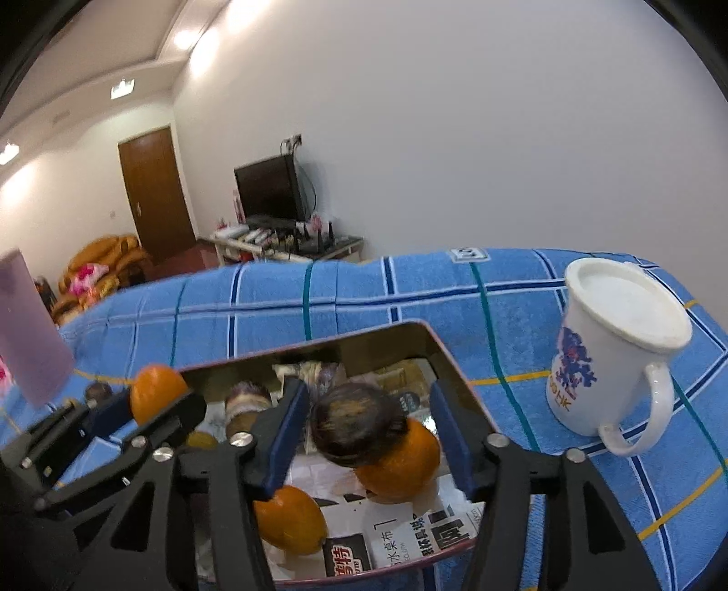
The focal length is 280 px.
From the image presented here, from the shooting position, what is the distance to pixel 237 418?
152 mm

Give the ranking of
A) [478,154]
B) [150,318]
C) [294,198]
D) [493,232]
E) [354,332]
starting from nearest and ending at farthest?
[354,332] → [150,318] → [478,154] → [493,232] → [294,198]

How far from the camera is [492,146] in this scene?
846 mm

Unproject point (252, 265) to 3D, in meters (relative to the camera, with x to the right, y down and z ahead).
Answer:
(-0.122, -0.051, 0.277)

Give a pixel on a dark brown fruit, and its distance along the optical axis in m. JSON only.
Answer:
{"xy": [360, 425], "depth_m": 0.096}

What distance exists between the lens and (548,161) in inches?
28.77

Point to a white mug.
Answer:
(610,350)

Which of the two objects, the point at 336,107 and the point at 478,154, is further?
the point at 336,107

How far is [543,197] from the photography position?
2.684 feet

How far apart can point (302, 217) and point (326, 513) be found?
66.74 inches

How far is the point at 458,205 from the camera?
1.081 m

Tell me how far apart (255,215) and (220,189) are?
1.104 metres

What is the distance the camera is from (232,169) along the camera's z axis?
2166 millimetres

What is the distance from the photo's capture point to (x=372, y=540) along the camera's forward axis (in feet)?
0.368

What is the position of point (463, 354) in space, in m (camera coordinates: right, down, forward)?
(0.079, 0.034, 0.219)

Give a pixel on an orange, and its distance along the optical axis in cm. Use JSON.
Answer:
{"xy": [396, 459], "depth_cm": 12.3}

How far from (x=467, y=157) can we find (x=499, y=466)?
1.162 meters

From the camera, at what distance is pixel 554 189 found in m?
0.770

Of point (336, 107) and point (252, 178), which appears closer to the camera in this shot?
point (336, 107)

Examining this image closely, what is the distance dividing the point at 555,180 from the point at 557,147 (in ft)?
0.419

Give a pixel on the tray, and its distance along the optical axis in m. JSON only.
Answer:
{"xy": [319, 346], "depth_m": 0.195}
